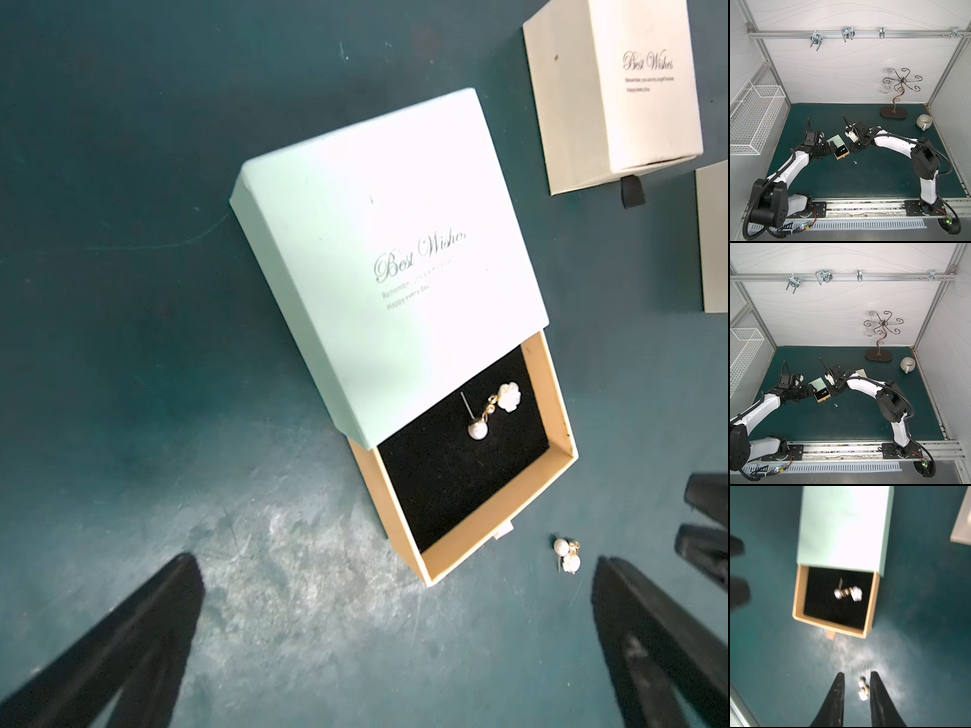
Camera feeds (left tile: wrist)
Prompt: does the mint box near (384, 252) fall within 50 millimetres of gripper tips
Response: No

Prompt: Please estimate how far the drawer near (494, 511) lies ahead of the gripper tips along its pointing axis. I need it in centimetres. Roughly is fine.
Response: Roughly 7 centimetres.

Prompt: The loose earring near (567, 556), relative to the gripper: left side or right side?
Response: Easy: right.

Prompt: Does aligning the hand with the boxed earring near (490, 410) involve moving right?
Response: Yes

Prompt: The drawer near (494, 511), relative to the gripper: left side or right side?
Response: The answer is right.

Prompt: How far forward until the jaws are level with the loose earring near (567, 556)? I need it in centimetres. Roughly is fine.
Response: Close to 9 centimetres.

